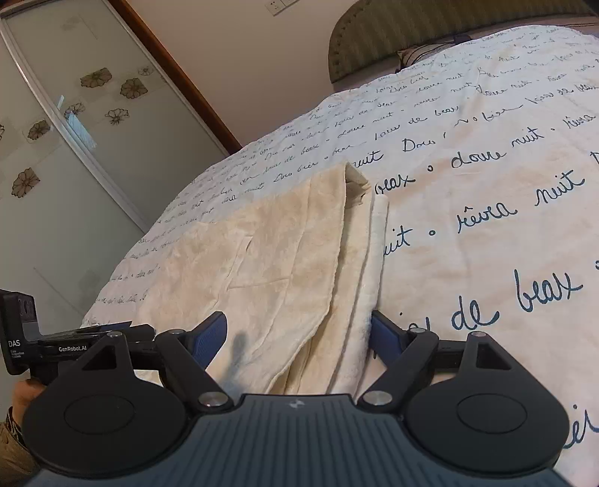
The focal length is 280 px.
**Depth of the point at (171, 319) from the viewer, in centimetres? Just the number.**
24.5

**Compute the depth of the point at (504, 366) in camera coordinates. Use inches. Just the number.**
2.4

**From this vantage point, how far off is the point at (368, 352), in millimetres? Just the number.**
130

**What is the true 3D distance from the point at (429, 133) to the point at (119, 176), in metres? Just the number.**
1.243

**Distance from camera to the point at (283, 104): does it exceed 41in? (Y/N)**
Y

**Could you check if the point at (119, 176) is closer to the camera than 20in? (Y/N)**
N

